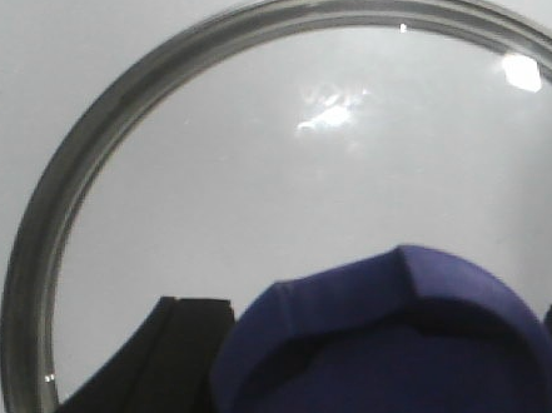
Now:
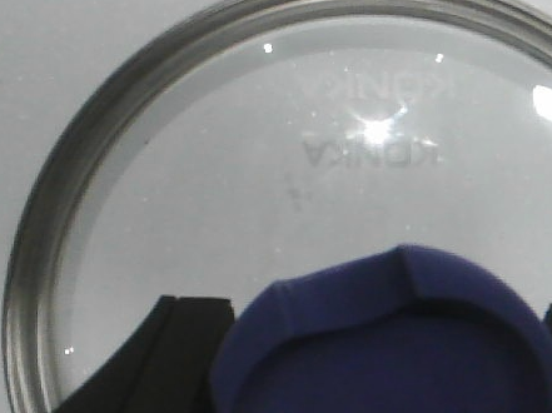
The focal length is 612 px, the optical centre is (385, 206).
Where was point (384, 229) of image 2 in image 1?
[277, 271]
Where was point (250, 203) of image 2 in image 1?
[207, 264]
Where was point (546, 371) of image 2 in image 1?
on the gripper
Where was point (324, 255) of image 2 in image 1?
[247, 288]
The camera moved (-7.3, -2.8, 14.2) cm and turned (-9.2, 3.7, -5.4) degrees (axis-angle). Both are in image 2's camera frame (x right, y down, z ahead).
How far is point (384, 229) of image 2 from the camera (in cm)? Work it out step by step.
In image 1: (277, 271)
Lens distortion: small
Corrected for the turn = (277, 271) rotated by (9.2, -3.7, 5.4) degrees = (235, 160)
Shift in x = 235 − 384 = -149 px
Pixels from centre = 235 − 385 = -150 px
Depth = (focal length × move right − pixels from centre × move ahead) / shift = (612 × (-7.3) − (-150) × 14.2) / (-149) = (-4467.6 − (-2130)) / (-149) = -2337.6 / (-149) = 15.7 cm
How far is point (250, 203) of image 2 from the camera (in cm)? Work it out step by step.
In image 1: (207, 264)
Lens distortion: small
Corrected for the turn = (207, 264) rotated by (9.2, -3.7, 5.4) degrees = (163, 147)
Shift in x = 163 − 250 = -87 px
Pixels from centre = 163 − 385 = -222 px
Depth = (focal length × move right − pixels from centre × move ahead) / shift = (612 × (-7.3) − (-222) × 14.2) / (-87) = (-4467.6 − (-3152.4)) / (-87) = -1315.2 / (-87) = 15.1 cm
